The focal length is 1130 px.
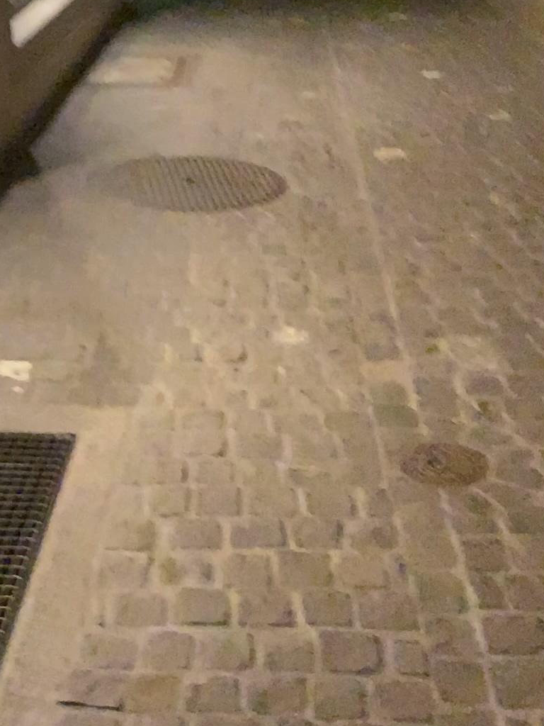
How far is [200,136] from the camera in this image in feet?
14.9

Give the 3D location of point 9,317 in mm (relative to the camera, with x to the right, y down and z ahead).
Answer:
(-718, -125, 3040)

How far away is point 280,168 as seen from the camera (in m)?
4.20

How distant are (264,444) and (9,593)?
2.29 ft

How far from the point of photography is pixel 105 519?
223 centimetres

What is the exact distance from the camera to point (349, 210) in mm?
3811

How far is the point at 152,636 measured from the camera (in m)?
1.93

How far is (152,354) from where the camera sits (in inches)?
113

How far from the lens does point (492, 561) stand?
213 cm

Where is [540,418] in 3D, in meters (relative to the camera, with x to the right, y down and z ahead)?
(0.60, 0.12, 2.60)

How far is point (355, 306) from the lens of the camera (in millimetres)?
3144

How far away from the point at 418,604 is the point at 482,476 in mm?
443

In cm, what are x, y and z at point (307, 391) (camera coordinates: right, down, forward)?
(8, 7, 271)

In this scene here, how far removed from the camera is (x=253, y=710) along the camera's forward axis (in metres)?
1.78

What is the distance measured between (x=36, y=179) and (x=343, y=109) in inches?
59.1
